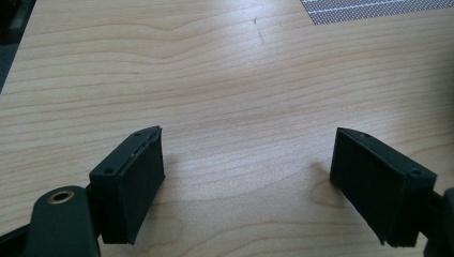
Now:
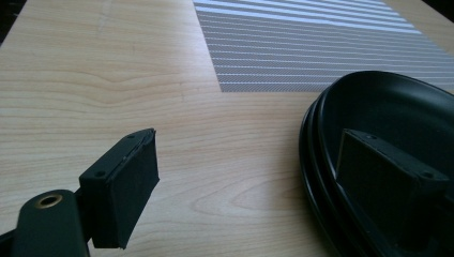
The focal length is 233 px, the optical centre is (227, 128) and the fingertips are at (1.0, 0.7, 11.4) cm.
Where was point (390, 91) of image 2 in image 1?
out of view
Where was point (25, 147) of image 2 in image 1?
[73, 125]
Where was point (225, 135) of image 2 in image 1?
[335, 85]
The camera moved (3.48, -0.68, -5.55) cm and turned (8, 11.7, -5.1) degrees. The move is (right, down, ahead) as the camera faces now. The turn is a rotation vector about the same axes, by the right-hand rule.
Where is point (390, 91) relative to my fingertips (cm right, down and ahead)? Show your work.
In image 1: out of view, so can't triangulate
Depth: about 22.5 cm
Right of the camera: about 15.9 cm
Down from the camera: about -3.6 cm
From the fingertips = (right, down, depth) - fingertips = (15.9, -3.6, 22.5) - (1.0, 0.7, 11.4) = (14.9, -4.3, 11.1) cm
Between the fingers? no
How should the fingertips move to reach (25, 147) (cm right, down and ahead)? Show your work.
In image 1: (73, 125)
Lens distortion: small
With the camera's turn undone = (73, 125) rotated by (-8, -11.7, 5.1) degrees = (-9, 141)
Disparity in x = -9 - 25 = -34 px
Pixels from centre = -9 - 227 = -236 px
Depth = (focal length * move right - pixels from centre * move ahead) / disparity = (233 * 3.48 - (-236) * (-5.55)) / (-34) = (810.84 - 1309.8) / (-34) = -498.96 / (-34) = 14.7 cm
Right of the camera: about -12.9 cm
Down from the camera: about 1.2 cm
From the fingertips = (right, down, depth) - fingertips = (-12.9, 1.2, 14.7) - (1.0, 0.7, 11.4) = (-13.9, 0.5, 3.3) cm
Between the fingers? no
